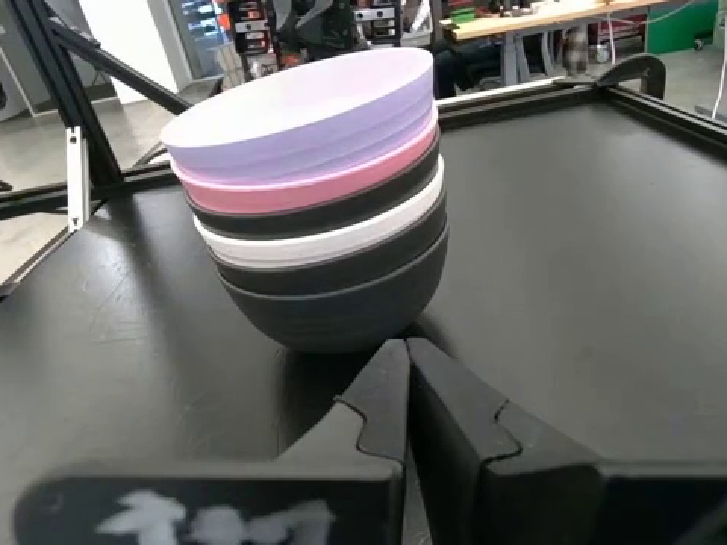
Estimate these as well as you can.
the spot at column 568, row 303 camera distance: 0.339 metres.
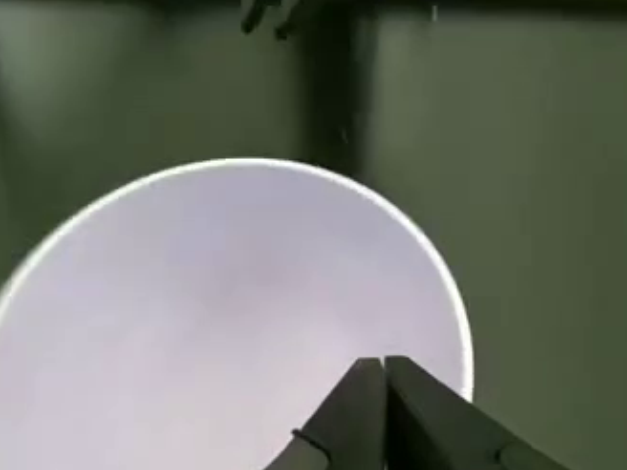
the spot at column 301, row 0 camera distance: 0.334 metres.
